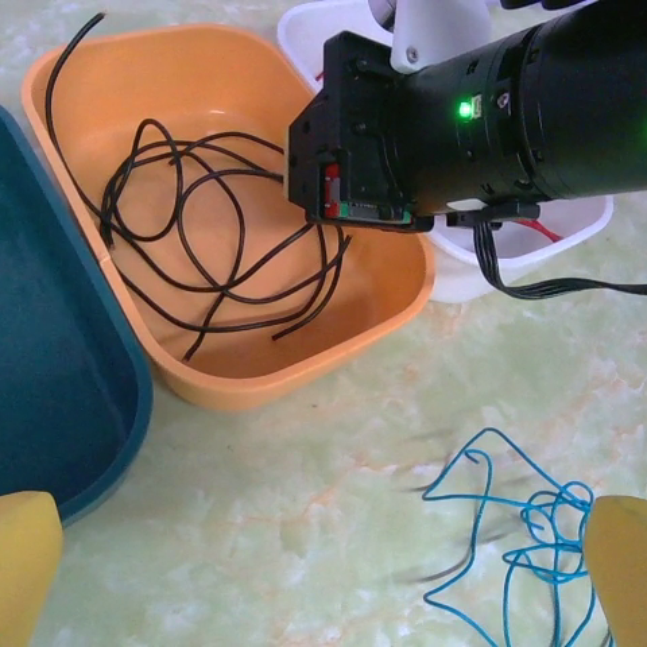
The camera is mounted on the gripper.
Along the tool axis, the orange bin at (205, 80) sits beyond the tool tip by 33.0 cm.
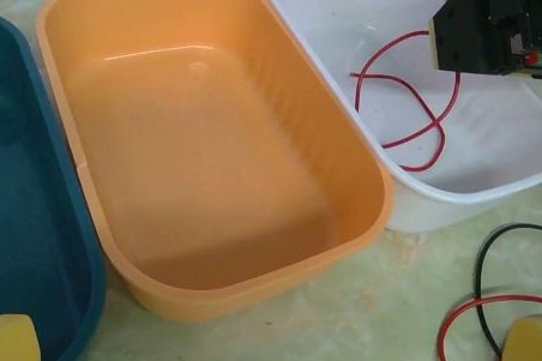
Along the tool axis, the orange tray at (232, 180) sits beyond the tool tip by 20.8 cm.
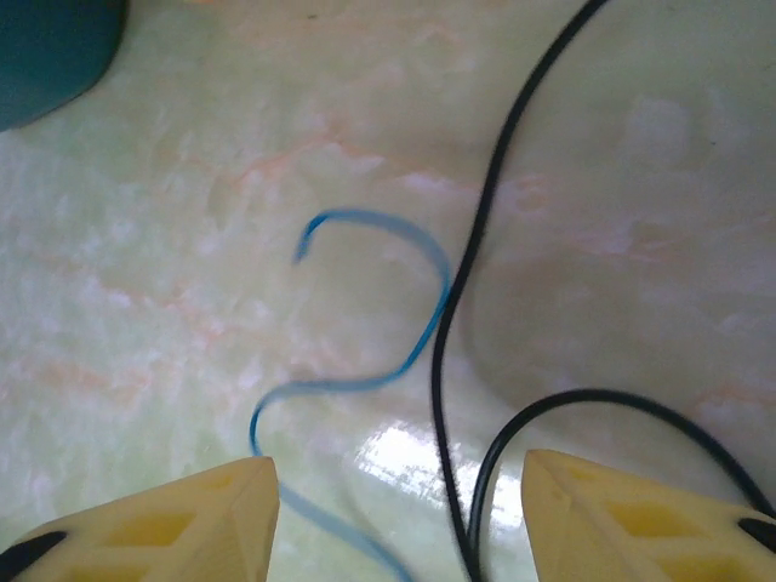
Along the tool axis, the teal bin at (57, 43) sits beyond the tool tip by 13.4 cm.
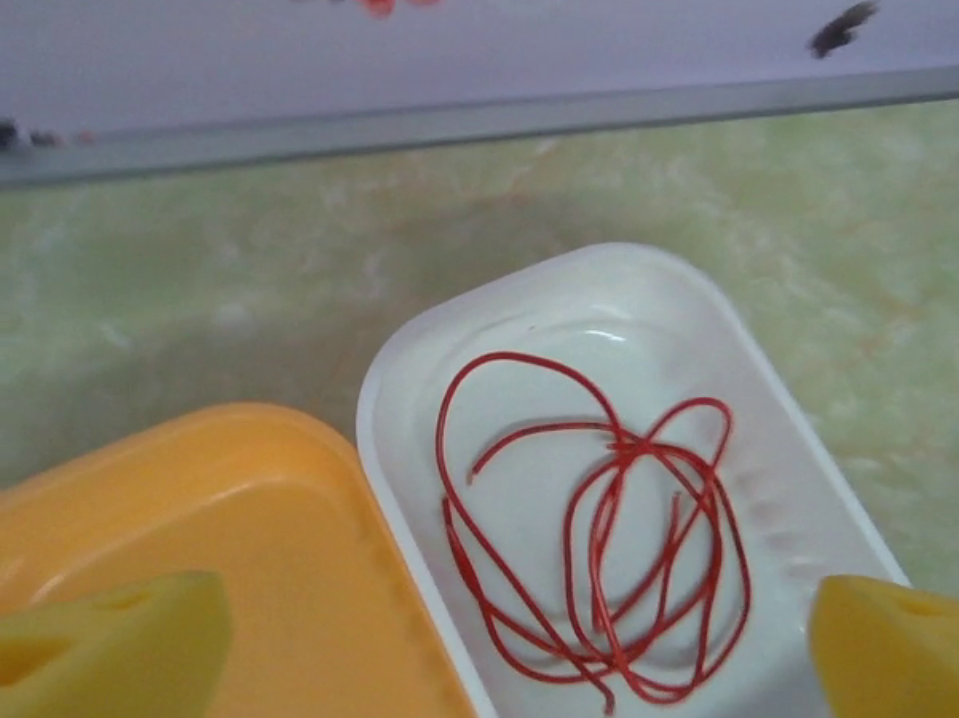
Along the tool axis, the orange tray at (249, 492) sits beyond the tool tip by 13.5 cm.
